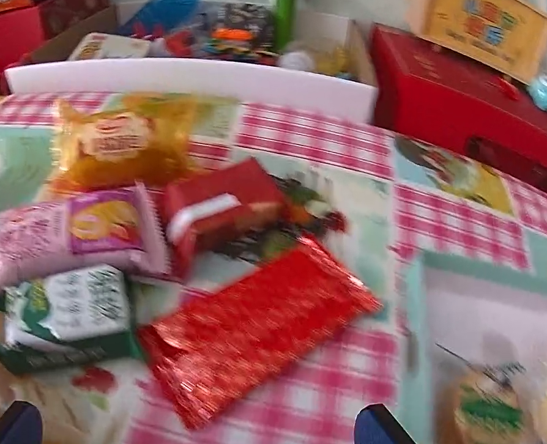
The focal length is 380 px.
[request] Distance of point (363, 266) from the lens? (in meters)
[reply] 0.23
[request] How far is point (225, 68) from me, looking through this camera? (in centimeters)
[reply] 34
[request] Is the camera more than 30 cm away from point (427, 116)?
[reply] yes
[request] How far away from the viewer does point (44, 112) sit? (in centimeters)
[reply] 29
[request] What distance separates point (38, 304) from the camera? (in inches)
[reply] 6
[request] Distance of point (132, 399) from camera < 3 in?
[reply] no
